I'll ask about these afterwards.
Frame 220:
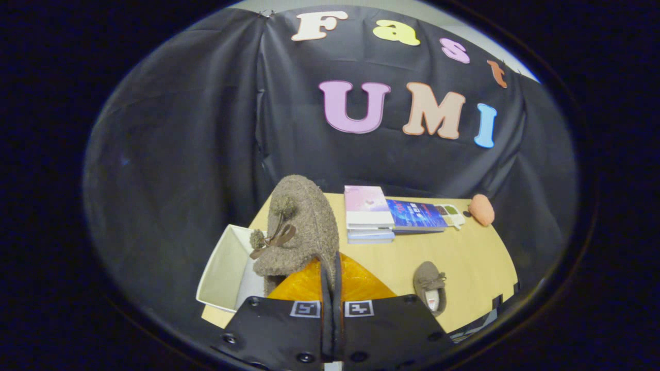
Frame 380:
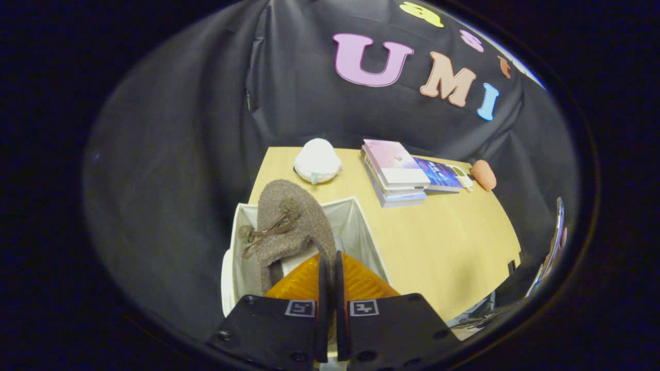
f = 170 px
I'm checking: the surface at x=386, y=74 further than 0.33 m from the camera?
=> yes
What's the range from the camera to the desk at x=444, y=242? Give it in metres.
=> 0.408
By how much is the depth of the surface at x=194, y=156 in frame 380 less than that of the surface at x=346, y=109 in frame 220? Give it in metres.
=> 0.339
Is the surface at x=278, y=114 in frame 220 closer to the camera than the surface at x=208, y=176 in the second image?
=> no
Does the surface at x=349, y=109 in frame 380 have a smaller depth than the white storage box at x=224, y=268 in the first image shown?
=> no
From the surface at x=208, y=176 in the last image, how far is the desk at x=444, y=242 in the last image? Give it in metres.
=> 0.806
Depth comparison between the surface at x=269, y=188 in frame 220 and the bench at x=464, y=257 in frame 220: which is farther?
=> surface at x=269, y=188 in frame 220
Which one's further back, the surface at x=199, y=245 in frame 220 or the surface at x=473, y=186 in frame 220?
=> surface at x=473, y=186 in frame 220
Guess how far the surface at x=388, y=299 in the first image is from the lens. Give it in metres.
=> 0.066
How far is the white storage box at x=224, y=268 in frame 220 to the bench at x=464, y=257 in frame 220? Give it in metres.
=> 0.795
